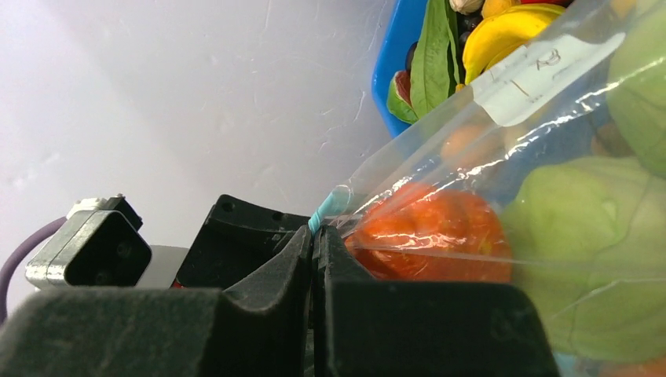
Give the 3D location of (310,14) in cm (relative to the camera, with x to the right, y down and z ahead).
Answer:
(-3.9, -30.5, 58.1)

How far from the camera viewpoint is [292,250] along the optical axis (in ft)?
0.38

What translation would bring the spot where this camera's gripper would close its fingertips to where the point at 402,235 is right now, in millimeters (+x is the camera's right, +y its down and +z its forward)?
(42, 4, 18)

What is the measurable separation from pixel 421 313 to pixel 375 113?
2.153 ft

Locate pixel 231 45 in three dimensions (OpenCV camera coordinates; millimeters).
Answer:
(-172, -247, 570)

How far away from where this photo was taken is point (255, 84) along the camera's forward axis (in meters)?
0.60

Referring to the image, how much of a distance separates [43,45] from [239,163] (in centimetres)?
33.9

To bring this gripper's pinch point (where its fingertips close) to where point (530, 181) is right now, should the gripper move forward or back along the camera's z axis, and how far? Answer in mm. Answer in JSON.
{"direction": "forward", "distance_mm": 42}

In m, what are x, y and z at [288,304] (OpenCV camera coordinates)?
(-0.010, 0.026, 0.079)

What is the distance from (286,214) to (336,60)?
0.47m

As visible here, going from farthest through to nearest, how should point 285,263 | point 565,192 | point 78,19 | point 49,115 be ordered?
point 49,115 → point 78,19 → point 565,192 → point 285,263

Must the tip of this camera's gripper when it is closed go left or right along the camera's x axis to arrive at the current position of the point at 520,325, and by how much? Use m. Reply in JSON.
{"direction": "right", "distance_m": 0.026}

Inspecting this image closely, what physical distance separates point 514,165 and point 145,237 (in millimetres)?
648

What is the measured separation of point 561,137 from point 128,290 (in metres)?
0.22

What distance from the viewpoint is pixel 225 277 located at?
200 millimetres

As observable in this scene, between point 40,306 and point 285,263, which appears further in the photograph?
point 285,263

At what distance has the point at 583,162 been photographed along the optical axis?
0.616 feet

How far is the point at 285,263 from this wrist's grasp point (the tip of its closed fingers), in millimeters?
49

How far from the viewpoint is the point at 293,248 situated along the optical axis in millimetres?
118

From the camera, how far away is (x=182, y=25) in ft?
1.79

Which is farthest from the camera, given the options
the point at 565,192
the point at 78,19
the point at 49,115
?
the point at 49,115

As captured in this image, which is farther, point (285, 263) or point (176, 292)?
point (285, 263)

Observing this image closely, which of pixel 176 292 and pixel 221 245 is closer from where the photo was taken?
pixel 176 292

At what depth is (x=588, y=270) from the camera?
18.3cm

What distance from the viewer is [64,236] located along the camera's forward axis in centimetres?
16.7

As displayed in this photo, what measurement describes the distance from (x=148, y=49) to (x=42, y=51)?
15.0 cm

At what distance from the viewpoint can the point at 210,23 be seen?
0.55 meters
